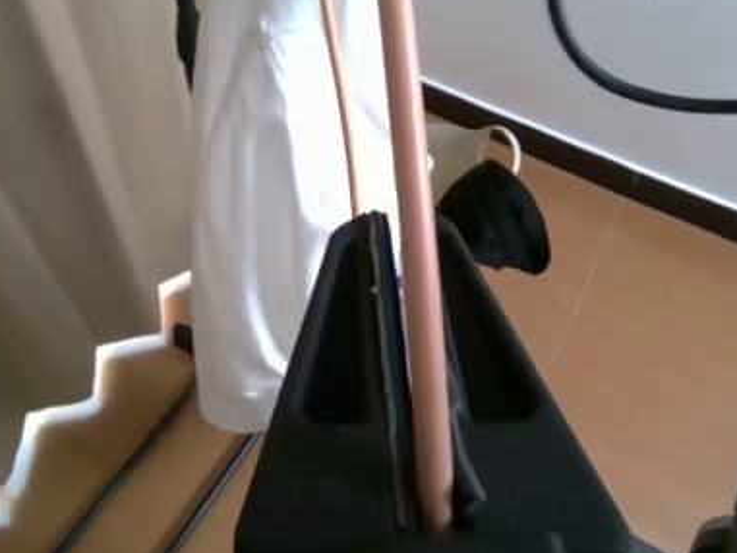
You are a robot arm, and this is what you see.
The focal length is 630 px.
1. How far back from the lens is pixel (x=0, y=356)? Roughly is fine. Spell it out.
three feet
2. How far back from the lens is pixel (x=587, y=401)? Roughly is fine. Spell it out.
four feet
3. How far back from the lens is pixel (x=467, y=45)? Roughly is fine. Spell it out.
five feet
